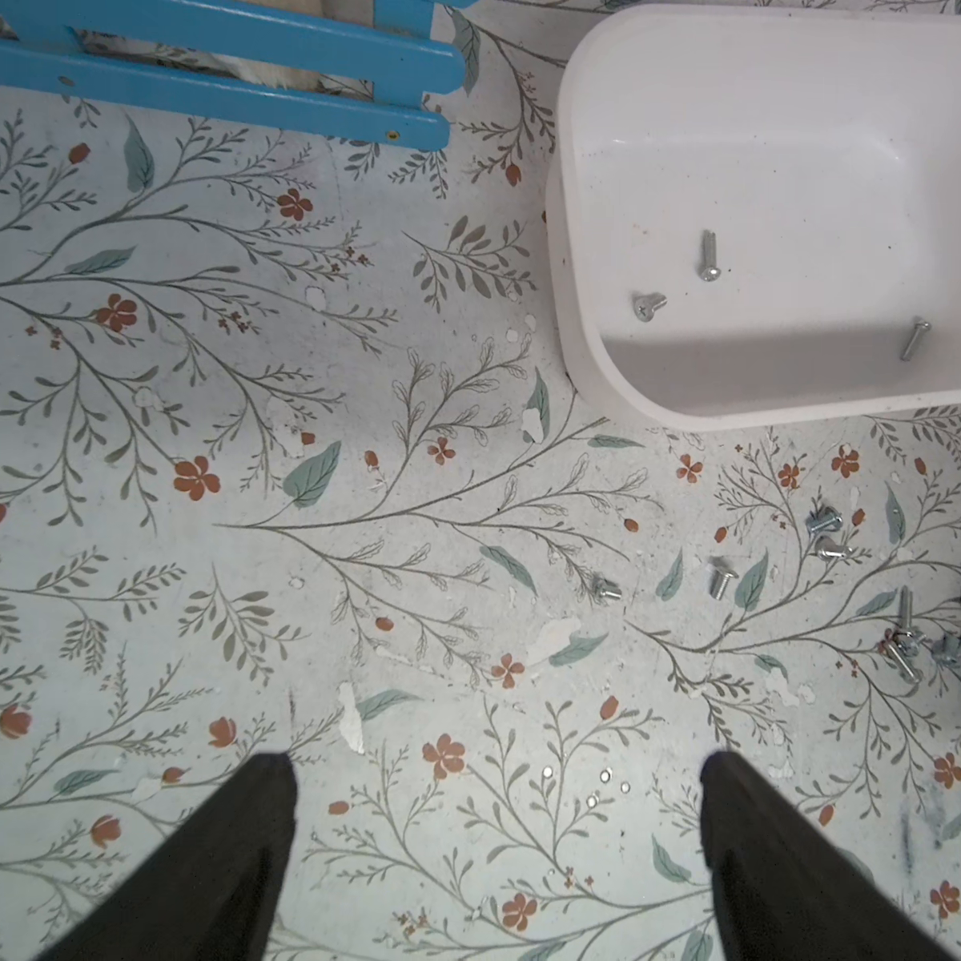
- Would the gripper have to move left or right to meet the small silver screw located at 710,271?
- The small silver screw located at 710,271? right.
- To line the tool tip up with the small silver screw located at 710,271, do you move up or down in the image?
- Shift up, then it points at the small silver screw located at 710,271.
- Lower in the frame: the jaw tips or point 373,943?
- In the frame, point 373,943 appears lower than the jaw tips.
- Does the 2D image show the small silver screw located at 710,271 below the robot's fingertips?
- No.
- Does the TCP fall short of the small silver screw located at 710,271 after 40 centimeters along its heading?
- no
